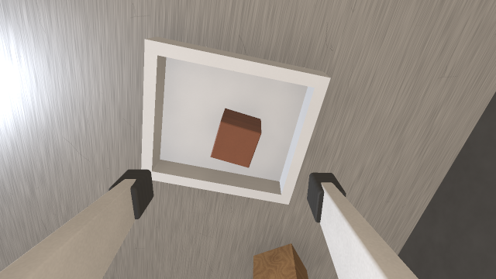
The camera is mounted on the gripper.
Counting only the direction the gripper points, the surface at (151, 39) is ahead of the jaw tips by 6.0 cm.
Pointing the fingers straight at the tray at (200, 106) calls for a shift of 2.6 cm left and 2.0 cm up.
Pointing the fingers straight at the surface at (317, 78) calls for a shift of 4.9 cm right and 4.1 cm up.
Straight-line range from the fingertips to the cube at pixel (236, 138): 5.0 cm.
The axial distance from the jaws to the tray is 7.6 cm.
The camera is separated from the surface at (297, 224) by 22.9 cm.
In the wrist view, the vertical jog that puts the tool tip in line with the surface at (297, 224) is 8.8 cm down.
